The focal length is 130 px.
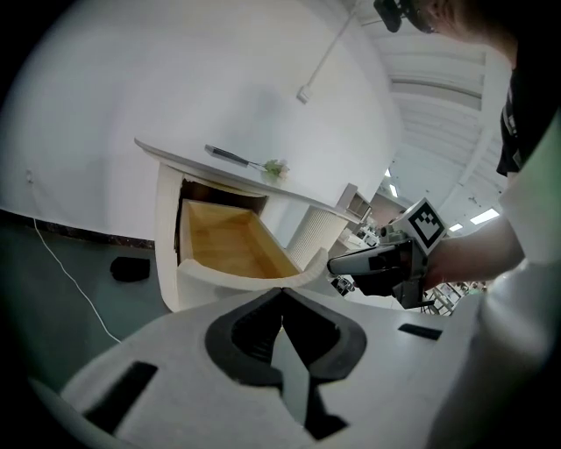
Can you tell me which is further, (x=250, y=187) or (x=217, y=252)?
(x=217, y=252)

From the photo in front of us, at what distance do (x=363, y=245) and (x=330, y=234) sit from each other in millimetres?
1254

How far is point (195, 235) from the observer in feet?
1.137

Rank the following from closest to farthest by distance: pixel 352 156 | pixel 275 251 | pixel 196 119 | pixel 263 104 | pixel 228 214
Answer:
1. pixel 275 251
2. pixel 228 214
3. pixel 196 119
4. pixel 263 104
5. pixel 352 156

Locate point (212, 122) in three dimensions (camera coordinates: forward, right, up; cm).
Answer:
(55.1, -36.1, 53.5)

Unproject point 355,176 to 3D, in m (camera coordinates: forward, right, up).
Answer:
(1.468, 0.925, 0.584)

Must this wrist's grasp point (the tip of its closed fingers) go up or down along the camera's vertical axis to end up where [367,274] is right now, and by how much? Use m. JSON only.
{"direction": "down", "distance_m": 0.033}

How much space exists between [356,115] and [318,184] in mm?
811

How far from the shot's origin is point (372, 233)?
3.634 metres

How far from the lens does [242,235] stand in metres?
0.424

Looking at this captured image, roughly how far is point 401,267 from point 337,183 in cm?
137.9

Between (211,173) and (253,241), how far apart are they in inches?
9.90

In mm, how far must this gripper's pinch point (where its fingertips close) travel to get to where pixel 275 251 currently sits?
227

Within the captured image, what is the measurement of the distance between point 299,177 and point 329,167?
360 mm

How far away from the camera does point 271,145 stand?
79.1 centimetres

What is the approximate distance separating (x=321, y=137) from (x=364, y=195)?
1.360 metres

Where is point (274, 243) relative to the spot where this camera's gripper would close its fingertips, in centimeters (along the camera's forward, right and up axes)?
(23.5, -2.4, 0.1)

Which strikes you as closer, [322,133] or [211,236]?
[211,236]

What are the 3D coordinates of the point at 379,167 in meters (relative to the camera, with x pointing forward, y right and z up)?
(1.681, 1.518, 0.877)

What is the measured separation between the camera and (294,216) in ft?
4.115

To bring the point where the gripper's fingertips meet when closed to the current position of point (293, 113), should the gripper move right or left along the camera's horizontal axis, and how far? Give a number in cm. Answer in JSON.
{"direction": "right", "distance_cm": 7.4}

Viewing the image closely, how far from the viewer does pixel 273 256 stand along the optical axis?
33.4cm

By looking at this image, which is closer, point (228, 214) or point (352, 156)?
point (228, 214)

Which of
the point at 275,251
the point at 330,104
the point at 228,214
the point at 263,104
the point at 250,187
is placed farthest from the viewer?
the point at 330,104

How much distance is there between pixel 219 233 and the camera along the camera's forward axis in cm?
39.1

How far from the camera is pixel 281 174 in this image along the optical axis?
2.320 feet

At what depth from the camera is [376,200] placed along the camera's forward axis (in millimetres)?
4911
